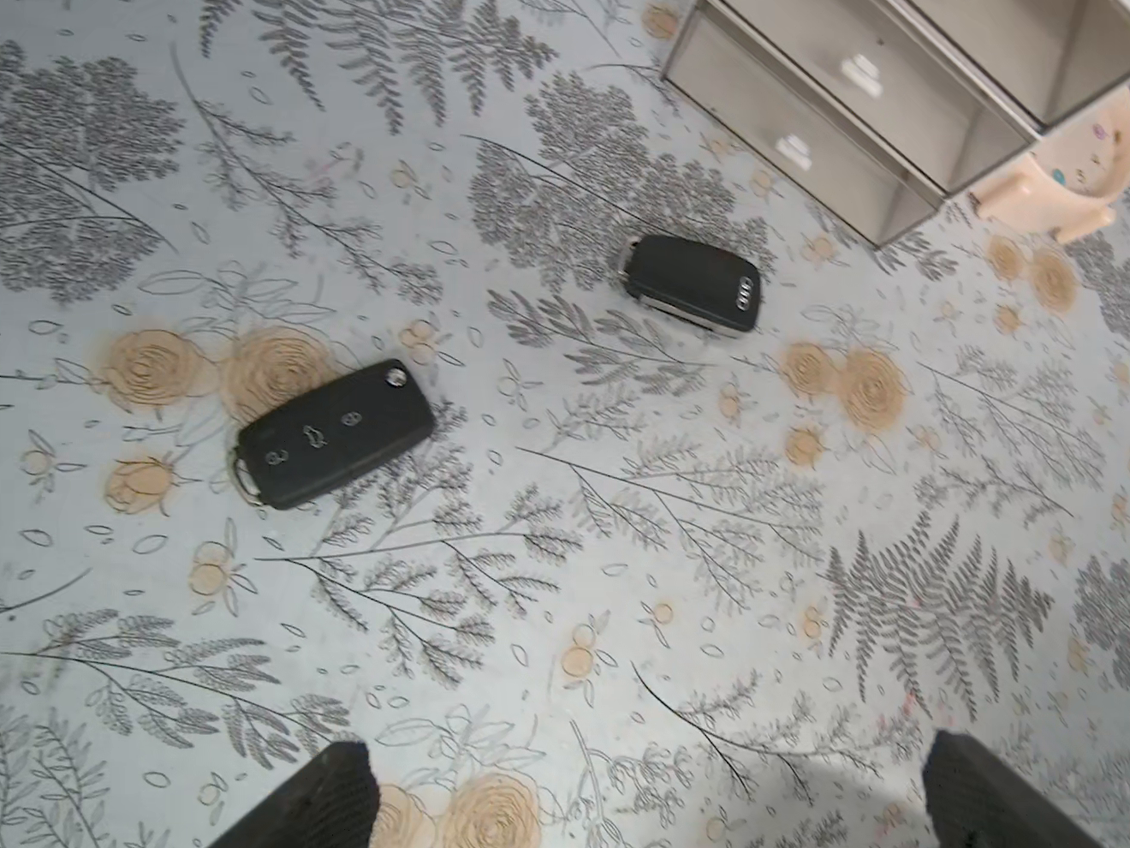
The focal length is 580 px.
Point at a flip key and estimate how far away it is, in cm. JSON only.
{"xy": [333, 433], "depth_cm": 21.1}
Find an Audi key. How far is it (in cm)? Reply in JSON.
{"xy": [695, 283], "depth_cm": 26.8}
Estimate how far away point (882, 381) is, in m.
0.321
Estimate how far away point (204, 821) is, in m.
0.196
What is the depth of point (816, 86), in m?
0.264
